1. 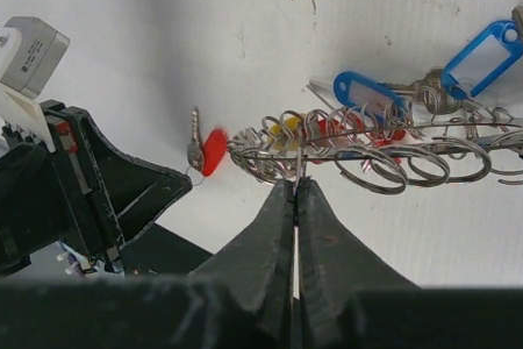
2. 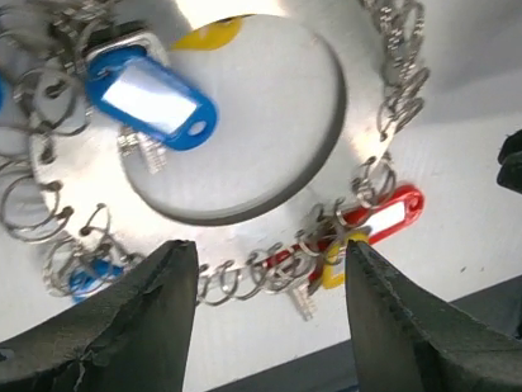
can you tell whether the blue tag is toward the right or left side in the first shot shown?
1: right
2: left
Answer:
1
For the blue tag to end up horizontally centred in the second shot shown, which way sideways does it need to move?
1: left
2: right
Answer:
2
